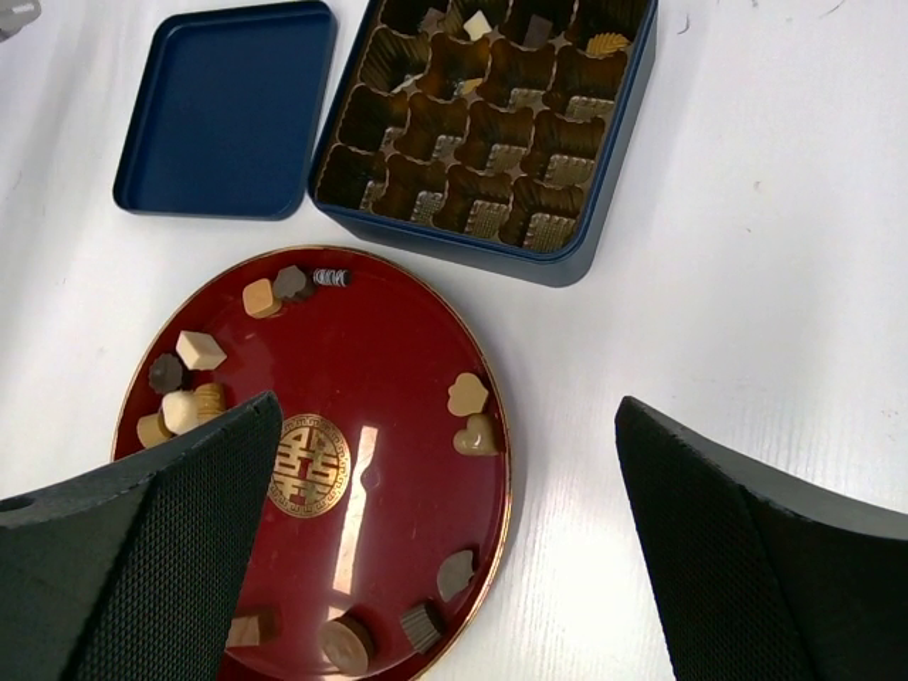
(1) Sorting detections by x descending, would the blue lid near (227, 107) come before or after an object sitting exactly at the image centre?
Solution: After
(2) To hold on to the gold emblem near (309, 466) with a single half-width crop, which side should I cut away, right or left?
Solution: Right
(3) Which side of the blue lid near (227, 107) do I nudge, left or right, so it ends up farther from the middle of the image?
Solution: Right
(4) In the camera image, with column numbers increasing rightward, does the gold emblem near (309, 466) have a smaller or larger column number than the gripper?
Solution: Smaller
